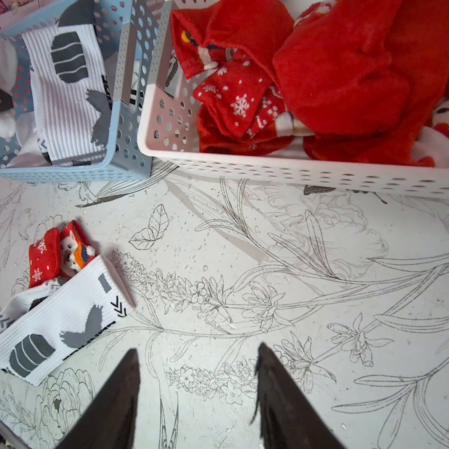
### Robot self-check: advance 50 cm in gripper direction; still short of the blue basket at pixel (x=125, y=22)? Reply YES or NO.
NO

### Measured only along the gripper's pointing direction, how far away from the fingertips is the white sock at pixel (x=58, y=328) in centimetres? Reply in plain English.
17.1 cm from the fingertips.

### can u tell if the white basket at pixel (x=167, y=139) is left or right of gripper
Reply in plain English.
The white basket at pixel (x=167, y=139)? left.

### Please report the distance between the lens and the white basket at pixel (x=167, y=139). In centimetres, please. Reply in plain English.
I'd say 25.9 cm.

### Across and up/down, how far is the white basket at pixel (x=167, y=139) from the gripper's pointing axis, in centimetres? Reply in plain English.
The gripper should go 3.2 cm left and 4.1 cm up.

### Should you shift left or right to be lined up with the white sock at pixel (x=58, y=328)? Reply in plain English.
Should be left.

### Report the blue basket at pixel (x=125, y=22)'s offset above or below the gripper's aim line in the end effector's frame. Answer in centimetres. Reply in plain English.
For the arm to point straight at the blue basket at pixel (x=125, y=22), its up/down shift in the gripper's frame is 14.1 cm up.

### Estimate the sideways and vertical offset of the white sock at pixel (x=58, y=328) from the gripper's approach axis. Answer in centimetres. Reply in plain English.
To center the white sock at pixel (x=58, y=328) on the tool axis, the gripper moves 18.2 cm left and 17.6 cm down.

